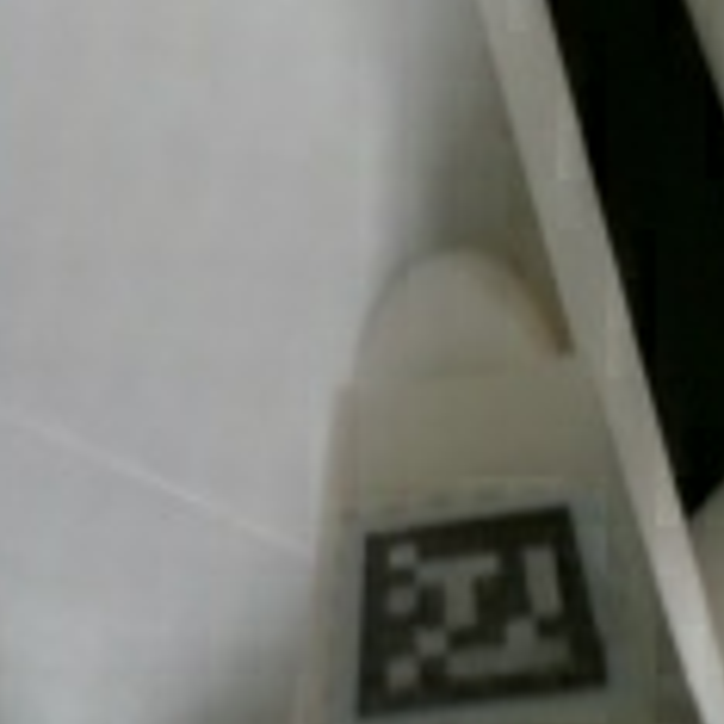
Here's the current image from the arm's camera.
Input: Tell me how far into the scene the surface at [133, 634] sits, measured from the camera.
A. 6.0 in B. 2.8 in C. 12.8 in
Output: A
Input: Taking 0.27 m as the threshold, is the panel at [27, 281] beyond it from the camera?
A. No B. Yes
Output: A
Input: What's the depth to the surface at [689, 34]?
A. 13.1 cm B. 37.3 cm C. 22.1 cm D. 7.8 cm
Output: A
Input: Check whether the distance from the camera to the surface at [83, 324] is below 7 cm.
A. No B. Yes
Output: A
